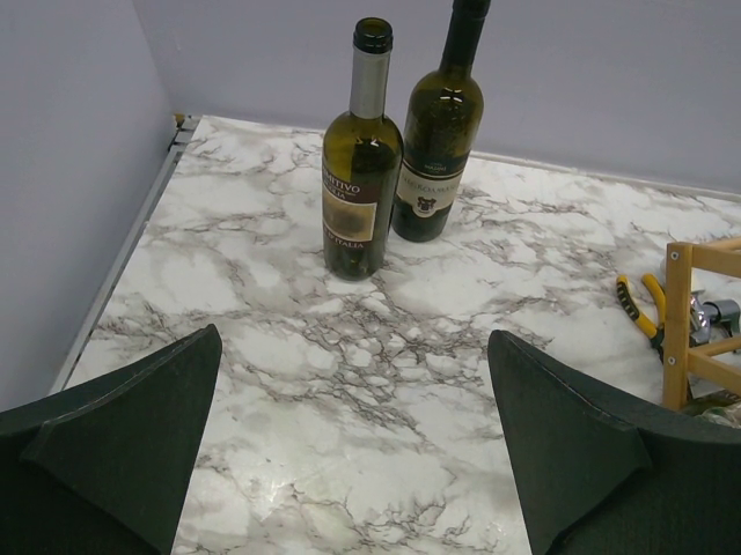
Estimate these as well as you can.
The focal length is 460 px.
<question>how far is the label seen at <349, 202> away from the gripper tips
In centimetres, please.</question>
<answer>Looks like 29.2cm.</answer>
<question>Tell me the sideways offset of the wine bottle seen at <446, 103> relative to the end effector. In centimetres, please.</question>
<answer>Best guess: 7.4cm right.</answer>
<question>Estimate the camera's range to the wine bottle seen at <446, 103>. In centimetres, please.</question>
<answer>The wine bottle seen at <446, 103> sits about 42.3cm away.</answer>
